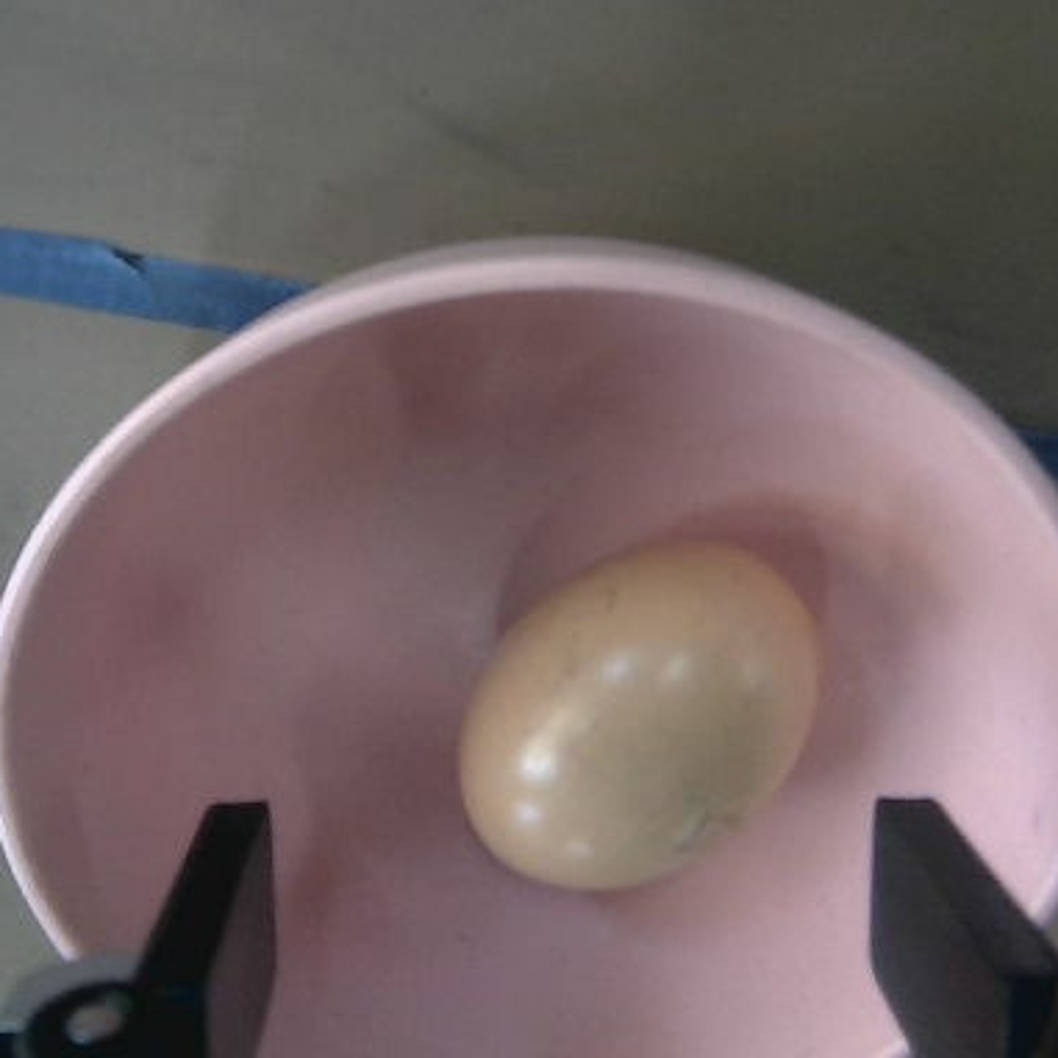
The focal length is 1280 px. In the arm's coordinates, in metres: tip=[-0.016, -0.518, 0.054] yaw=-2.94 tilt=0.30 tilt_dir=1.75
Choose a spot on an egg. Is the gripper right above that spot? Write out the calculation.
Egg: pixel (642, 703)
Going straight down, the gripper lands at: (560, 772)
Offset right in the picture ≈ 0.011 m
Offset up in the picture ≈ 0.011 m
Picture right, in the arm's axes = (cos(yaw), sin(yaw)) = (cos(-2.94), sin(-2.94)) = (-0.980, -0.200)
Picture up, in the arm's axes = (-sin(yaw), cos(yaw)) = (0.200, -0.980)
Move = offset right × picture right + offset up × picture up = 0.011 × (-0.980, -0.200) + 0.011 × (0.200, -0.980) = (-0.009, -0.013) m
New position = tip + move = (-0.016, -0.518) + (-0.009, -0.013) = (-0.025, -0.531) m
Length of the move = √((-0.009)² + (-0.013)²) = 0.016 m
Lined up (within 0.02 m)? 0.016 < 0.02, so yes
